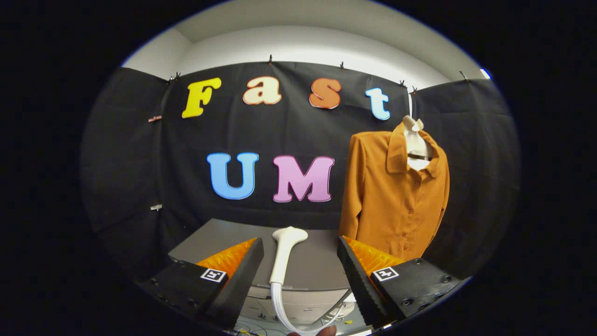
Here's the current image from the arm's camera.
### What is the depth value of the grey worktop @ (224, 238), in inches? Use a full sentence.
The distance between the lens and the grey worktop @ (224, 238) is 17.7 in.

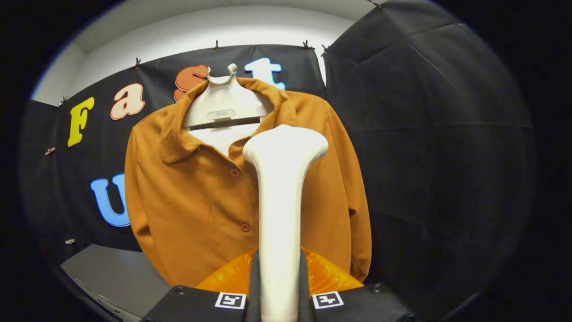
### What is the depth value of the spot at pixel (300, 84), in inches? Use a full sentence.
The distance between the lens and the spot at pixel (300, 84) is 39.7 in.

